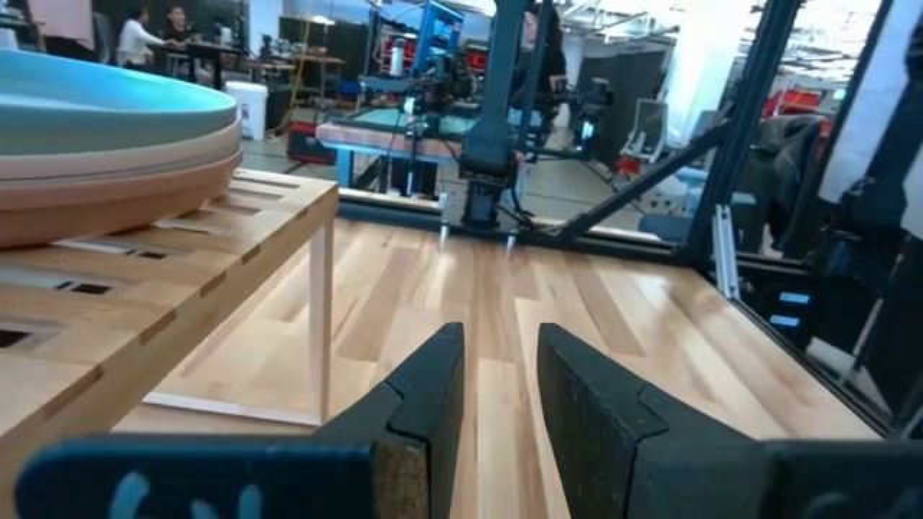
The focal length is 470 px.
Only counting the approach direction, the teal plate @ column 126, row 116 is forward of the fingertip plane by 5.5 centimeters.
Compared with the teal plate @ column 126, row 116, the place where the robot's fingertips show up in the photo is lower.
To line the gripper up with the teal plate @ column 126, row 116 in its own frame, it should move 11.7 centimeters to the left and 4.9 centimeters up.
